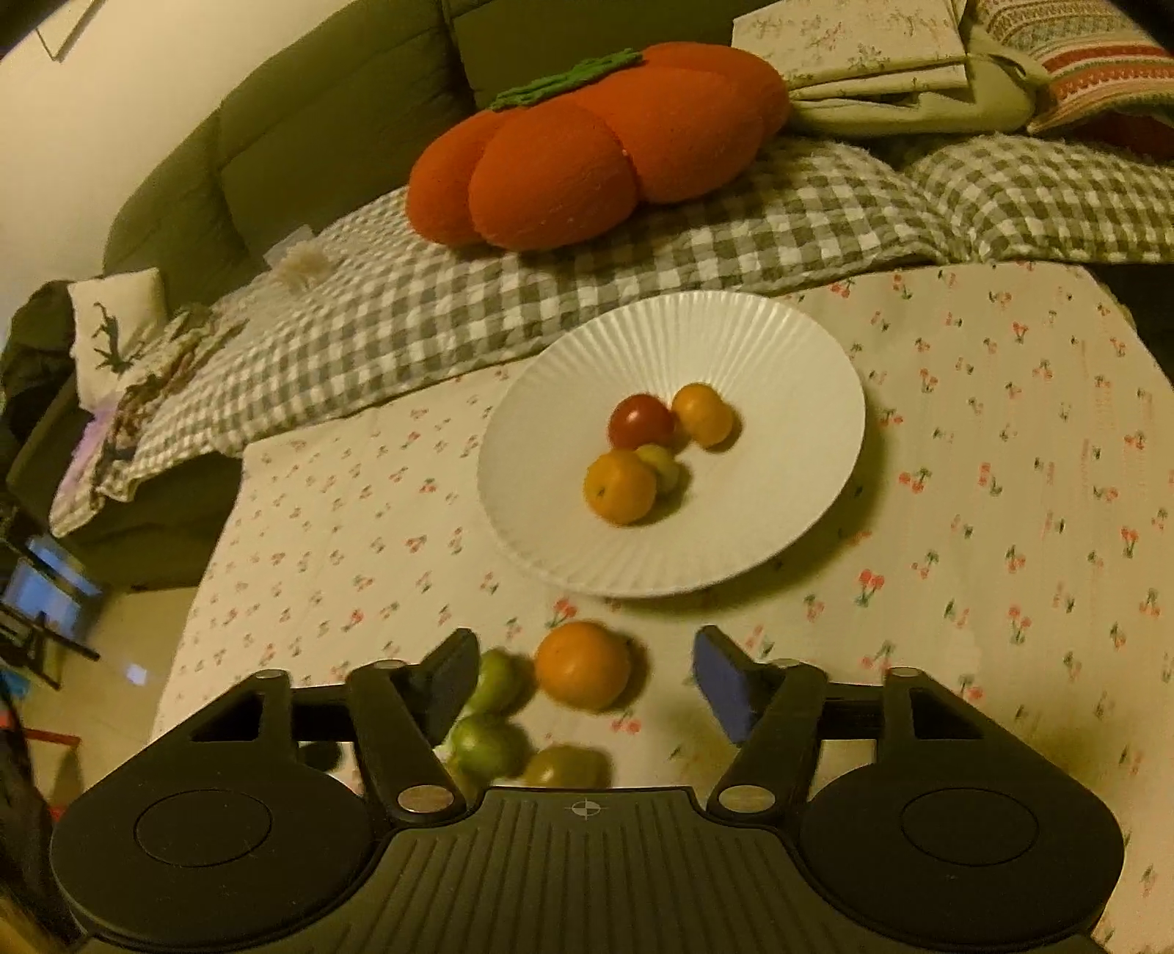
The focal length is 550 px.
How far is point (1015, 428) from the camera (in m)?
0.231
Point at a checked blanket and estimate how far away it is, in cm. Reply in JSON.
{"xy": [588, 264], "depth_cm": 39.0}
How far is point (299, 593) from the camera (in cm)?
36.3
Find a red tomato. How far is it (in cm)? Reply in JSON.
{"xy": [639, 419], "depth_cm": 29.1}
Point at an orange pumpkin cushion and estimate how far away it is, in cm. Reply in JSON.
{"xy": [588, 147], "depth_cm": 32.0}
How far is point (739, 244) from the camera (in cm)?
35.2
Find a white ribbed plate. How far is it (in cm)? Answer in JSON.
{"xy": [770, 353], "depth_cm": 29.3}
